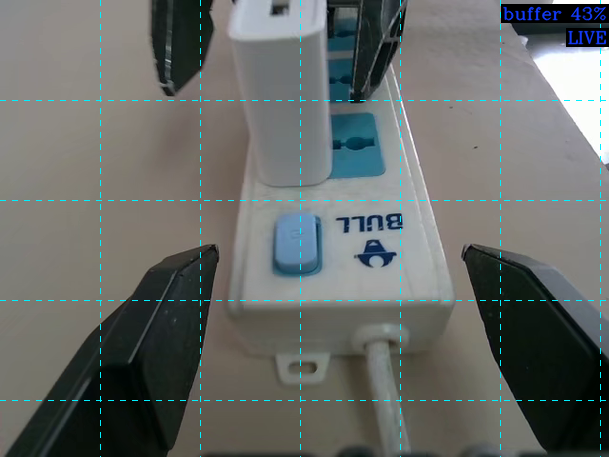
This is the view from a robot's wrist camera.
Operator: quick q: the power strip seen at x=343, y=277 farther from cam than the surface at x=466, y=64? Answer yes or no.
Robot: No
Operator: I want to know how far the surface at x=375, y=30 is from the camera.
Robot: Approximately 11.7 cm
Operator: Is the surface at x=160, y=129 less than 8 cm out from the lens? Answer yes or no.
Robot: No
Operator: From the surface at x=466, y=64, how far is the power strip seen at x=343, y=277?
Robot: Approximately 19.3 cm
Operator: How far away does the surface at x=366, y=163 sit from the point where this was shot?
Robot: Approximately 12.2 cm
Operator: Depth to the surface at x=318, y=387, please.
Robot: Approximately 11.0 cm
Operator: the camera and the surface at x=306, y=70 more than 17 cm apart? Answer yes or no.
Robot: No
